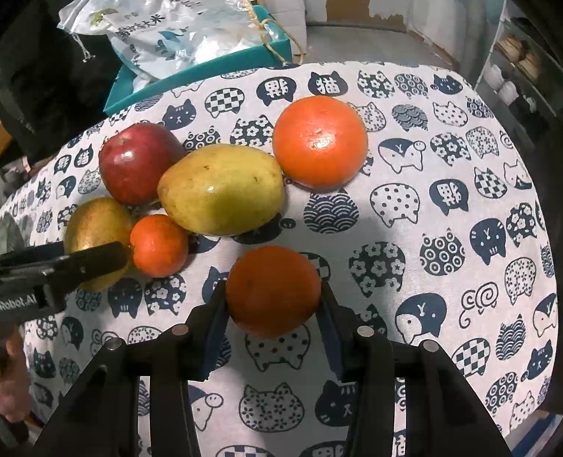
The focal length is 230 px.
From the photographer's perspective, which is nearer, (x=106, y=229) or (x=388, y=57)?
(x=106, y=229)

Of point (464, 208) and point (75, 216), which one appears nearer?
point (75, 216)

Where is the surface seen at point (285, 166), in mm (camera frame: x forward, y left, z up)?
(144, -2, 40)

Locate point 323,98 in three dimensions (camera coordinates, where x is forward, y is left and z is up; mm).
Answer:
(133, -29, 86)

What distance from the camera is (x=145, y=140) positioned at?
0.420 feet

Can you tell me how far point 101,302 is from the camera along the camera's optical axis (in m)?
0.15

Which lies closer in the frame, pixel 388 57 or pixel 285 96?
pixel 285 96

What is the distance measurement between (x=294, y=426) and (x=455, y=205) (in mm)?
200

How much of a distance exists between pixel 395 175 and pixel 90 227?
9.03 inches

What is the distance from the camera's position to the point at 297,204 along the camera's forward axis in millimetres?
171

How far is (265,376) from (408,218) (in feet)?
0.49

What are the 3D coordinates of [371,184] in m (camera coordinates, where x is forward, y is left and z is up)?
(0.168, -0.071, 0.034)

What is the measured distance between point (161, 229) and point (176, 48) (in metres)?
0.39

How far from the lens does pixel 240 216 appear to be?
0.413ft

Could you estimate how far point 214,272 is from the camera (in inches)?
6.26

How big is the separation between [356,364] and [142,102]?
30.9cm

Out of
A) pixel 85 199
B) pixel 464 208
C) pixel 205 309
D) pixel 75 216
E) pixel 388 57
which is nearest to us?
pixel 205 309

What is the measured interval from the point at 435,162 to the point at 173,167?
20.6 cm

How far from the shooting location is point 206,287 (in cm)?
15.5

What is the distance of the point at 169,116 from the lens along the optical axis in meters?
0.20

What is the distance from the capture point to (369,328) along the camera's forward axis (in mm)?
75

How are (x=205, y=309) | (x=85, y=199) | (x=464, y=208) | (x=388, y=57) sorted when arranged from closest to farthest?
1. (x=205, y=309)
2. (x=464, y=208)
3. (x=85, y=199)
4. (x=388, y=57)

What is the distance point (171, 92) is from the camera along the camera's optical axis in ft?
0.67
